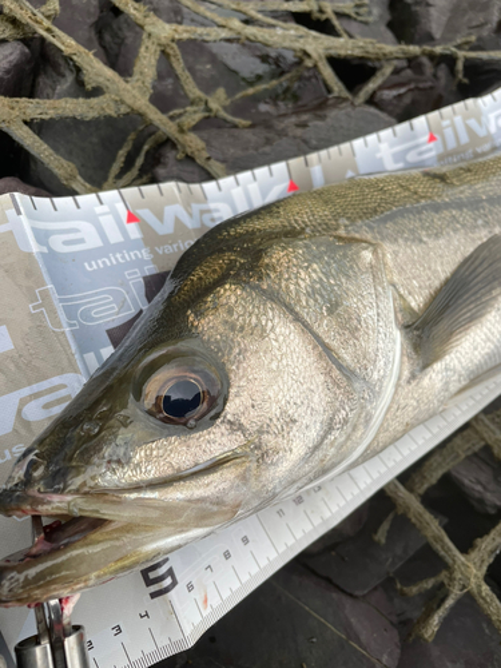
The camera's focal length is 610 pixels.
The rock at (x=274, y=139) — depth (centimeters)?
39.4 centimeters.
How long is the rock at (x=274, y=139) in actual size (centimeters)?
15.5 centimeters.
